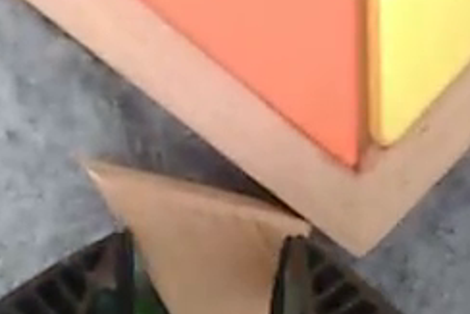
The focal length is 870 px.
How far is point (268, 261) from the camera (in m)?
0.122
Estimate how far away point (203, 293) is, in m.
0.122
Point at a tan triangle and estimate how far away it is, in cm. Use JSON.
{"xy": [208, 289], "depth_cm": 12.2}
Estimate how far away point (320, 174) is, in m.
0.126
